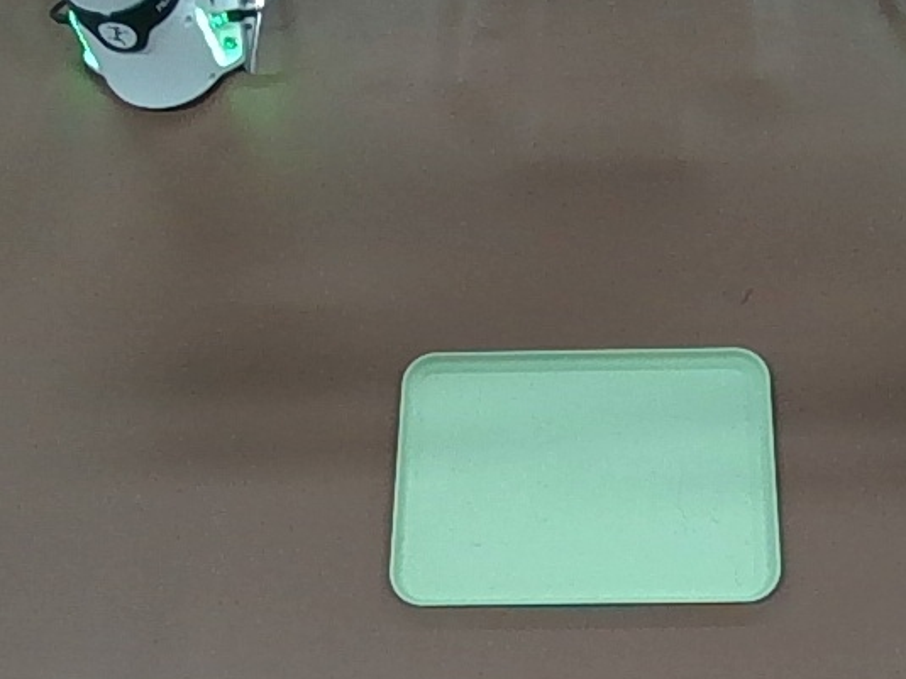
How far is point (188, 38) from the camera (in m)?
1.245
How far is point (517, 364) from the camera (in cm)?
117.8
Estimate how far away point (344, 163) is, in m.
1.279
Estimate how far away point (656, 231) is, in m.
1.233
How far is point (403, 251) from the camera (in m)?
1.235
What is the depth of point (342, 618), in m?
1.090
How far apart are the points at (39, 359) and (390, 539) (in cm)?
44.0
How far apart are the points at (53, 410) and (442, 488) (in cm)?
42.5
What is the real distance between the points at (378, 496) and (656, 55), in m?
0.612
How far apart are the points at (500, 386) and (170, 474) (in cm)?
34.9
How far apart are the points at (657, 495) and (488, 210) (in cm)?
38.4
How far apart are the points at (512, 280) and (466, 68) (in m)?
0.285
